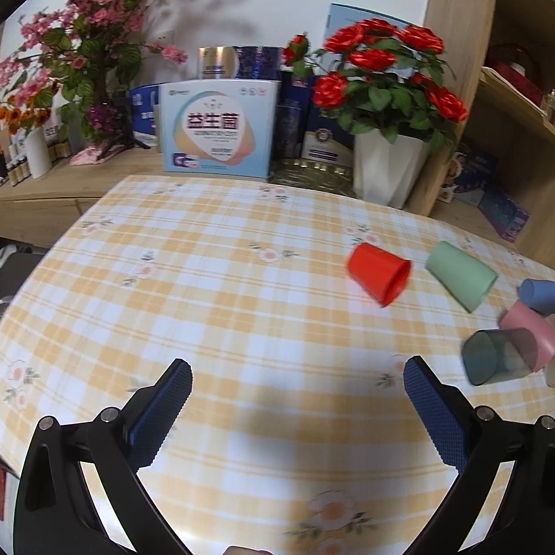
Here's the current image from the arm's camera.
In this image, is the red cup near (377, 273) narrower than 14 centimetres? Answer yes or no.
yes

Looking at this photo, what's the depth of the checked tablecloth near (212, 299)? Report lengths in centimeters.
29

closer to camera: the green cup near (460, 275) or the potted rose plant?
green cup

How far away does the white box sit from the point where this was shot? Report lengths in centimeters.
50

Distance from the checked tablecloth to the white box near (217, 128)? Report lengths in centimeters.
43

